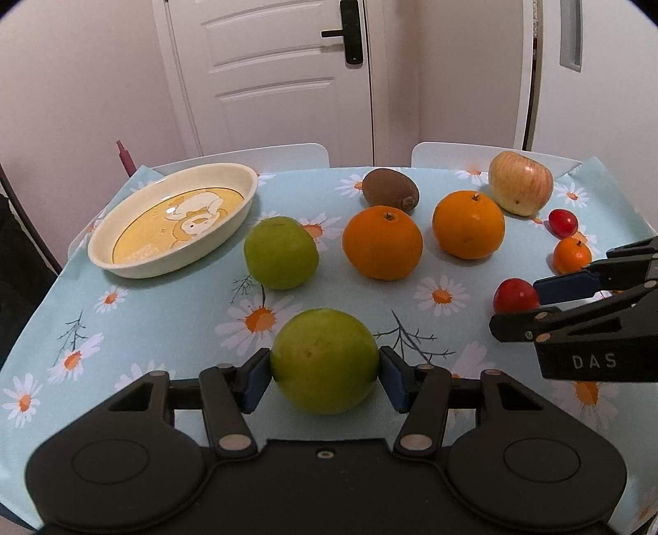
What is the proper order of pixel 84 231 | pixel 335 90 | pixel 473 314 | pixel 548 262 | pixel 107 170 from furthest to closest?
pixel 335 90, pixel 107 170, pixel 84 231, pixel 548 262, pixel 473 314

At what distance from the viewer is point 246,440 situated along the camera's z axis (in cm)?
6.2

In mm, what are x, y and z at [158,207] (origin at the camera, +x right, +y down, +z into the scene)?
(-215, -99, 341)

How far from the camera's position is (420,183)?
32.4 cm

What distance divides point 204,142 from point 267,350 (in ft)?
4.378

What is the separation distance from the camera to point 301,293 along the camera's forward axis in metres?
0.221

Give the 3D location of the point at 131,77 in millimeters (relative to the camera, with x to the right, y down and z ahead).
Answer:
(-697, -743, 741)

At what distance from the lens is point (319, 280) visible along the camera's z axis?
0.229 metres

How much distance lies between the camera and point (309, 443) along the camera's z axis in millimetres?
61

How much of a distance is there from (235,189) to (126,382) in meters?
0.245

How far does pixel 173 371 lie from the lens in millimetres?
181

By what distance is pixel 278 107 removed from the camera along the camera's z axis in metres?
1.067

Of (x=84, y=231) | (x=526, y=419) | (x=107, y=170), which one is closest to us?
(x=526, y=419)

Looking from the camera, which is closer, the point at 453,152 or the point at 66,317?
the point at 66,317

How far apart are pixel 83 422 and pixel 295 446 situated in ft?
0.184

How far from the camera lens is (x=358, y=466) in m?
0.054

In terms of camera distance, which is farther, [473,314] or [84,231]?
[84,231]

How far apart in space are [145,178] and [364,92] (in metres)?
0.954

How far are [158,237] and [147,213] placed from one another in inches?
2.95

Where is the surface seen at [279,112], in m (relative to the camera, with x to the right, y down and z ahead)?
(-0.189, -0.687, 1.083)

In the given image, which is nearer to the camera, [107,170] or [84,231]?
[84,231]

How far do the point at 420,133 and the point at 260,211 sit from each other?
1.023 meters

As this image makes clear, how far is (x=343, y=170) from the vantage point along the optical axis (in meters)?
0.359
